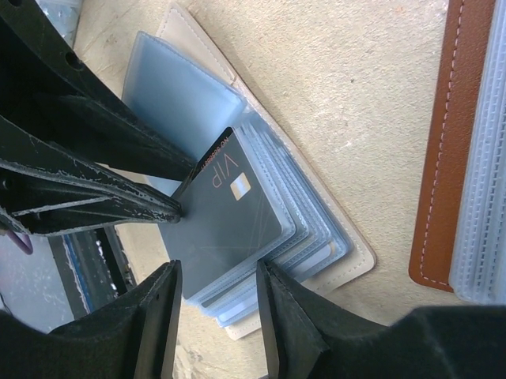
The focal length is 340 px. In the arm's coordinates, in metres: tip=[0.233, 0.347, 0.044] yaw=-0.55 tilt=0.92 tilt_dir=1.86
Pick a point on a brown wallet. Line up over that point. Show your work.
Brown wallet: pixel (443, 149)
Going straight down, the gripper lands at: (240, 268)
Gap right in the image ≈ 0.072 m
Gap up in the image ≈ 0.056 m
Image right, in the arm's axes = (cos(yaw), sin(yaw)) = (cos(-0.55), sin(-0.55)) = (0.853, -0.523)
Image up, in the arm's axes = (-sin(yaw), cos(yaw)) = (0.523, 0.853)
Move = gap right × image right + gap up × image up = 0.072 × (0.853, -0.523) + 0.056 × (0.523, 0.853) = (0.091, 0.010) m
Target = tip + move = (0.233, 0.347) + (0.091, 0.010) = (0.324, 0.357) m
Distance to move = √(0.091² + 0.010²) = 0.092 m
Lined up already (within 0.02 m)? 0.092 ≥ 0.02, so no
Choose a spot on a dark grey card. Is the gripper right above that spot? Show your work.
Dark grey card: pixel (228, 227)
Going straight down, the gripper lands at: (240, 268)
Gap right in the image ≈ -0.009 m
Gap up in the image ≈ 0.018 m
Image right, in the arm's axes = (cos(yaw), sin(yaw)) = (cos(-0.55), sin(-0.55)) = (0.853, -0.523)
Image up, in the arm's axes = (-sin(yaw), cos(yaw)) = (0.523, 0.853)
Move = gap right × image right + gap up × image up = -0.009 × (0.853, -0.523) + 0.018 × (0.523, 0.853) = (0.002, 0.020) m
Target = tip + move = (0.233, 0.347) + (0.002, 0.020) = (0.235, 0.367) m
Distance to move = √(0.002² + 0.020²) = 0.02010 m
Lined up (within 0.02 m)? 0.02010 ≥ 0.02, so no
